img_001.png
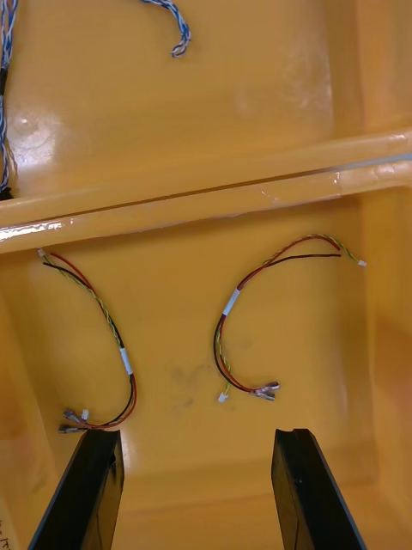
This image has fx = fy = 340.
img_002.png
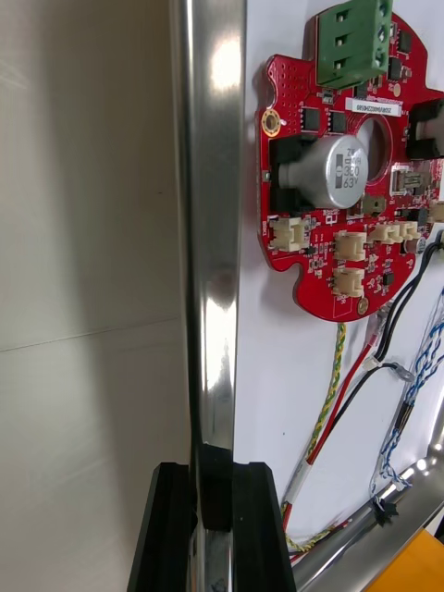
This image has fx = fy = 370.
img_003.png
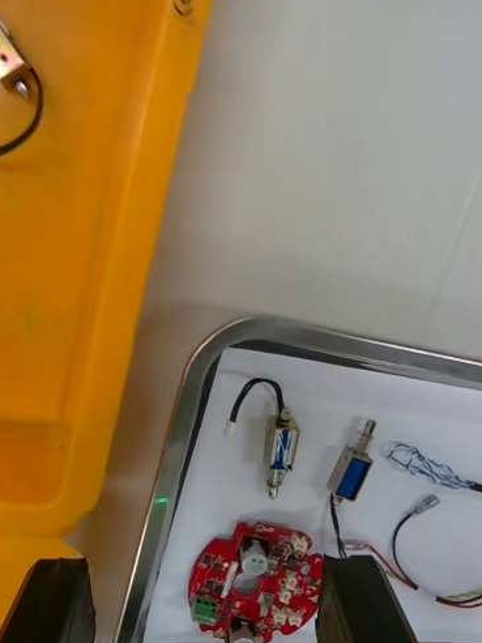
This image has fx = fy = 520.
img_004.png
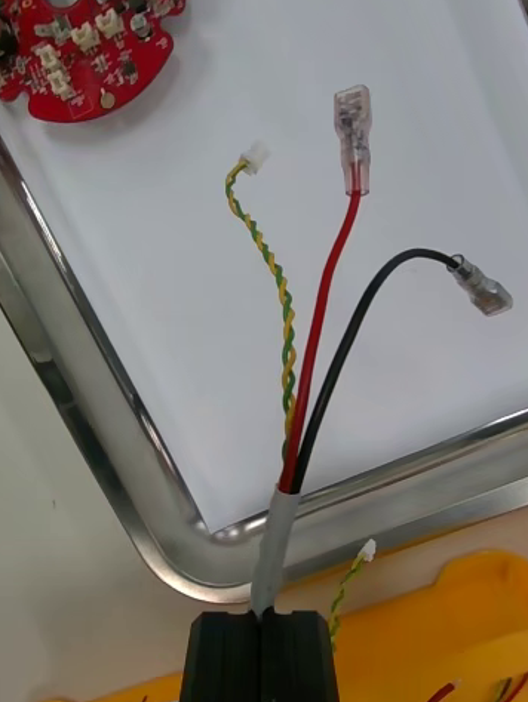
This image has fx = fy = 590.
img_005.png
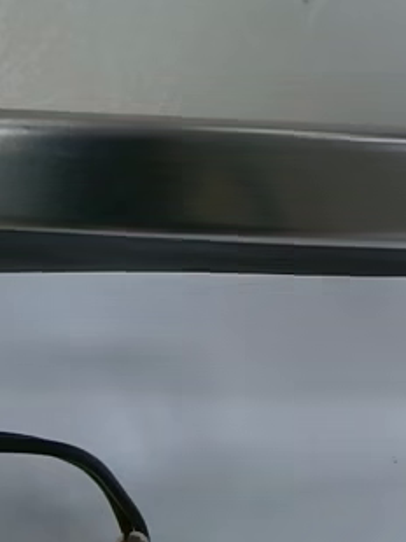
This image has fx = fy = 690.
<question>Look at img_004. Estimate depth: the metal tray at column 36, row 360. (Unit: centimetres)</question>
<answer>I'd say 23.9 centimetres.</answer>
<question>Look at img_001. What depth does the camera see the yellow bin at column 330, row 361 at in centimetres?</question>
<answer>Somewhere near 29.8 centimetres.</answer>
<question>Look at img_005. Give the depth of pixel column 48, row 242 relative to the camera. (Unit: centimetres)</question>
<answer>Estimated at 10.3 centimetres.</answer>
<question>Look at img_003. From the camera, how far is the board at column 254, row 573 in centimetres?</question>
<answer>Depth: 30.9 centimetres.</answer>
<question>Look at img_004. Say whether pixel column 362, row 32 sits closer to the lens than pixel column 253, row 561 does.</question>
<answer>yes</answer>
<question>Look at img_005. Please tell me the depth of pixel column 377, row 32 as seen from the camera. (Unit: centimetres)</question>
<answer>That's 10.7 centimetres.</answer>
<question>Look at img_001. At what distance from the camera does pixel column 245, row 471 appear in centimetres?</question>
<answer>The depth is 32.0 centimetres.</answer>
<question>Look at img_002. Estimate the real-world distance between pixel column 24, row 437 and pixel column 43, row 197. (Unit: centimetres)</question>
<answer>approx 7.8 centimetres</answer>
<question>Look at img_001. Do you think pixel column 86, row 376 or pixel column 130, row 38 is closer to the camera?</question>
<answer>That's pixel column 130, row 38.</answer>
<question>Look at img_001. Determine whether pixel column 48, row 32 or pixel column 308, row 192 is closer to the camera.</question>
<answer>Pixel column 308, row 192 is nearer.</answer>
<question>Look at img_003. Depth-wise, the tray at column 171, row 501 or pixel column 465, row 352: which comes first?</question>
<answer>Should be the tray at column 171, row 501.</answer>
